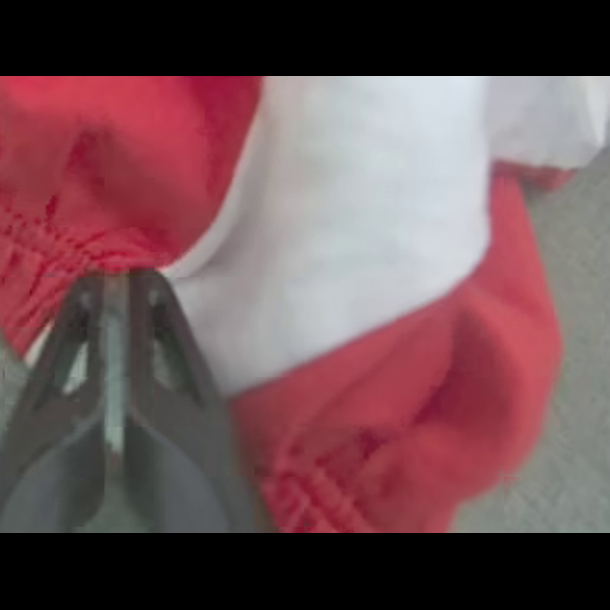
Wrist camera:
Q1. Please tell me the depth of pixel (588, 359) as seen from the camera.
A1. Approximately 172 millimeters.

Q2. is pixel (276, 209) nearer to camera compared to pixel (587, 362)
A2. Yes.

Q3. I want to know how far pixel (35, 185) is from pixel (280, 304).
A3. Looks like 38 millimeters.

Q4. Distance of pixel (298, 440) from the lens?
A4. Its depth is about 95 millimeters.

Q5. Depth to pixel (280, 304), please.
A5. Its depth is about 90 millimeters.

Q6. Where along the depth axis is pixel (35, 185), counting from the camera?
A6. Close to 99 millimeters.

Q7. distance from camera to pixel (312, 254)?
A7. Approximately 89 millimeters.

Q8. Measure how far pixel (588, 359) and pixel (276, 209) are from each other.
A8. approx 102 millimeters

